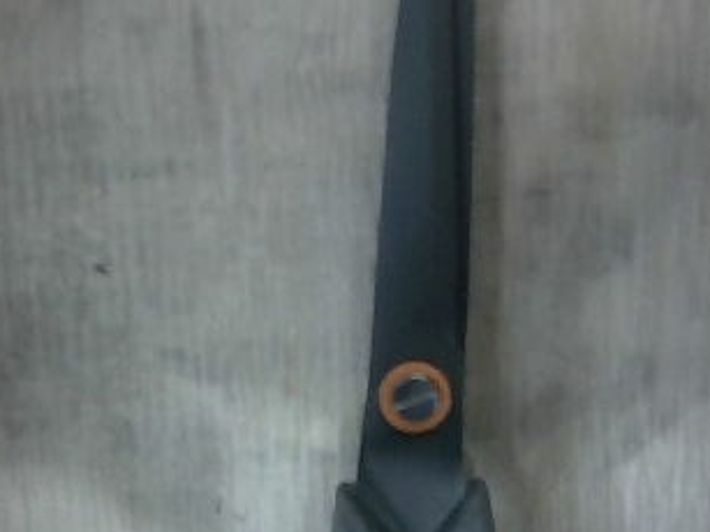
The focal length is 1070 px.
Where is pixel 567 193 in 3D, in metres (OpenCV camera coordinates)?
(0.031, -0.011, 0.154)

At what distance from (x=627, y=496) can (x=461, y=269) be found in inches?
1.76

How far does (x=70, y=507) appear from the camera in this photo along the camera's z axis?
166 millimetres

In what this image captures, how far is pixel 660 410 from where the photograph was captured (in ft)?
0.52

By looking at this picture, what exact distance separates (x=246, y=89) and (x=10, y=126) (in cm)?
3.5

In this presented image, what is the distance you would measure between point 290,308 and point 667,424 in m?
0.06

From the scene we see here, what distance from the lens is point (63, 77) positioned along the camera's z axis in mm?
155

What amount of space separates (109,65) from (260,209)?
0.03m

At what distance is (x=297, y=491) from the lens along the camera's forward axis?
163mm

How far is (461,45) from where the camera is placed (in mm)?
147

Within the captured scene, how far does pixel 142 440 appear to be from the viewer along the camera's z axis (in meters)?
0.16

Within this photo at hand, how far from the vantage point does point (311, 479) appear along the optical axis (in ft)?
0.53

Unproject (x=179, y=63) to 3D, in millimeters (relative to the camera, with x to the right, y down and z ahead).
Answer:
(-25, -29, 154)

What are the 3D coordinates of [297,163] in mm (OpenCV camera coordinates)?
(-8, -15, 155)

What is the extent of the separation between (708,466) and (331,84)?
8.0 centimetres

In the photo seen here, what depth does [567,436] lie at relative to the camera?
0.16 metres

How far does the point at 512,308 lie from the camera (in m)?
0.16

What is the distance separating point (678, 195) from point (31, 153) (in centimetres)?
9.4
